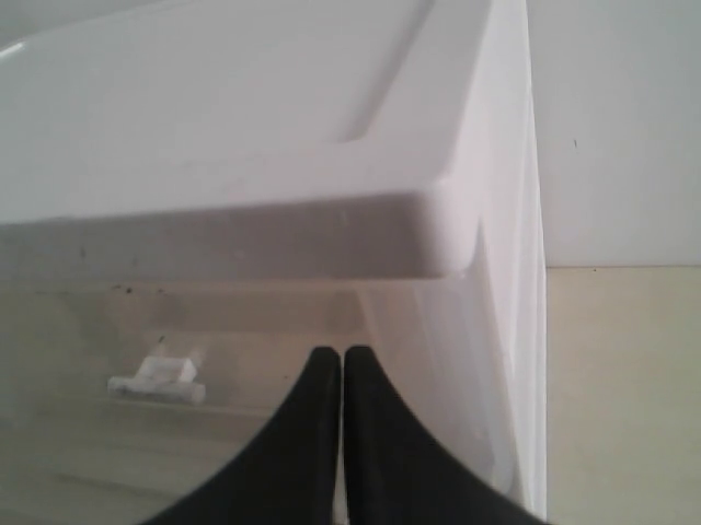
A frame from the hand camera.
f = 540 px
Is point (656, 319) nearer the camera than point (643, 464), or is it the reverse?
point (643, 464)
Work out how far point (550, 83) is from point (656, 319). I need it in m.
0.161 metres
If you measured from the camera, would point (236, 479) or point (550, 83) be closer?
point (236, 479)
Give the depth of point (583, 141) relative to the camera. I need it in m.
0.336 metres
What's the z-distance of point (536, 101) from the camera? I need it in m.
0.330 metres
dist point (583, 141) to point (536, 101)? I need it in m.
0.040 metres
